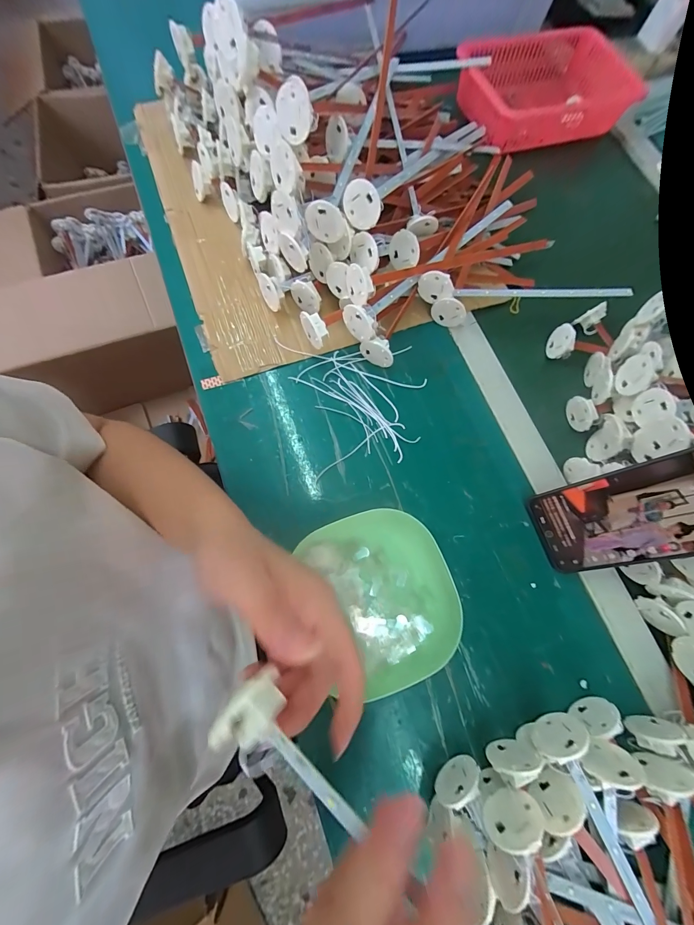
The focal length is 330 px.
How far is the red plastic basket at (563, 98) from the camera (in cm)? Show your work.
Opposite edges: (458, 106), (645, 83)
Actual size ≈ 29.5 cm
Apparent size = √((645 − 458)² + (106 − 83)²) = 188 px
Depth = focal length × actual size ÷ apparent size = 330 × 29.5 ÷ 188 = 51.8 cm
